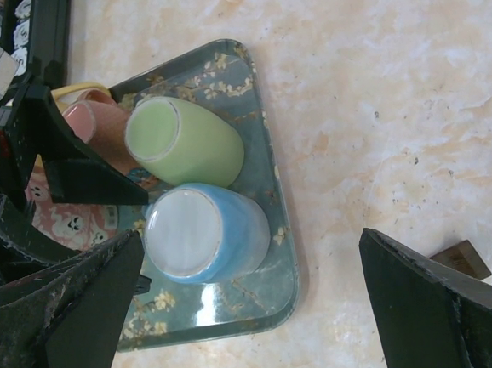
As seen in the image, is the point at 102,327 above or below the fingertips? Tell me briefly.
In the image, the point at 102,327 is below the fingertips.
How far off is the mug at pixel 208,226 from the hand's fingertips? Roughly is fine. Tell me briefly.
Estimated at 14 cm.
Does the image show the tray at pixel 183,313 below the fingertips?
Yes.
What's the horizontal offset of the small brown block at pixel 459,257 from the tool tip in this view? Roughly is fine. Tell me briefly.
Something like 16 cm right.
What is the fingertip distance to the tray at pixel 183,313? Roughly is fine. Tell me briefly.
The fingertips are 27 cm from the tray at pixel 183,313.
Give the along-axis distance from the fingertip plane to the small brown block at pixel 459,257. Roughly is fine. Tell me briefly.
Still 6 cm.
